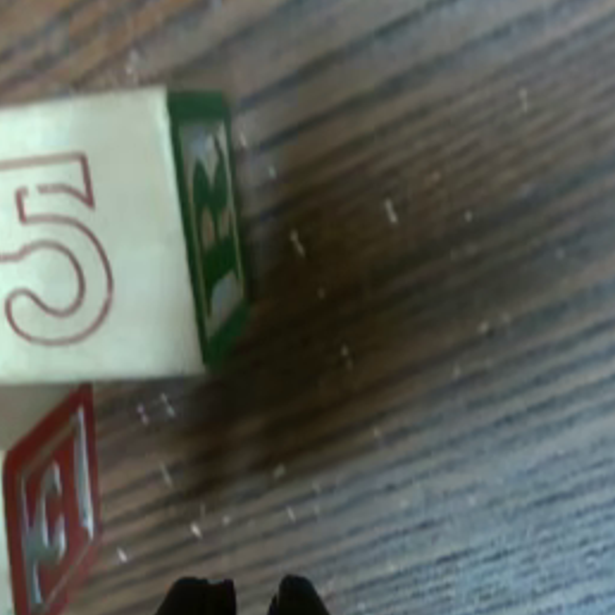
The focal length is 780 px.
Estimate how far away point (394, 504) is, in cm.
11.3
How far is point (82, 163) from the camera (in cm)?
7.7
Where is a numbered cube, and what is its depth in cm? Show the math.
Pixel: (70, 201)
Opposite edges: (58, 100), (86, 378)
Span in the image = √((86 - 58)² + (378 - 100)²) = 279 px
True span ≈ 2.8 cm
Depth = focal length × true span / span in the image = 780 × 2.8 / 279 = 7.8 cm
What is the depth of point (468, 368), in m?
0.10
